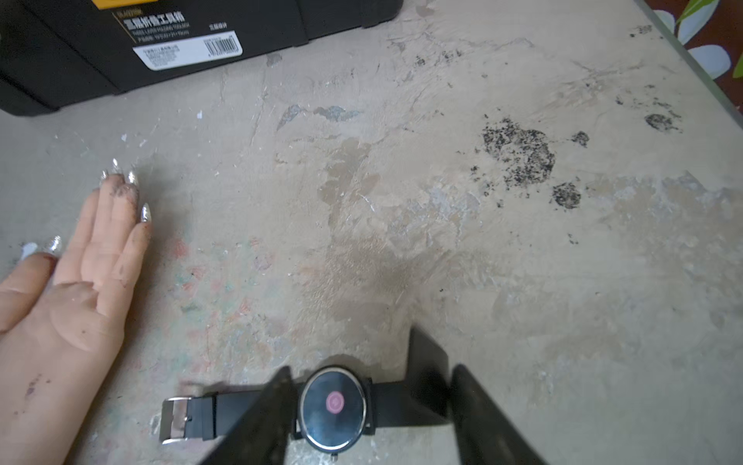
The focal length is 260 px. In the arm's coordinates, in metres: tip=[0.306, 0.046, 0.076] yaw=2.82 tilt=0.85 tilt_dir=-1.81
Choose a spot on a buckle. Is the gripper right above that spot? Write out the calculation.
Buckle: pixel (174, 417)
Going straight down, the gripper lands at: (381, 366)
Error right in the image: about -0.128 m
Error up in the image: about -0.029 m
Image right, in the arm's axes = (cos(yaw), sin(yaw)) = (cos(2.82), sin(2.82)) = (-0.949, 0.316)
Image up, in the arm's axes = (-sin(yaw), cos(yaw)) = (-0.316, -0.949)
Move = error right * image right + error up * image up = -0.128 * (-0.949, 0.316) + (-0.029) * (-0.316, -0.949) = (0.131, -0.013) m
New position = tip + move = (0.306, 0.046) + (0.131, -0.013) = (0.437, 0.033) m
Distance to move = sqrt(0.131^2 + (-0.013)^2) = 0.132 m
Lined up (within 0.02 m)? 0.132 >= 0.02, so no
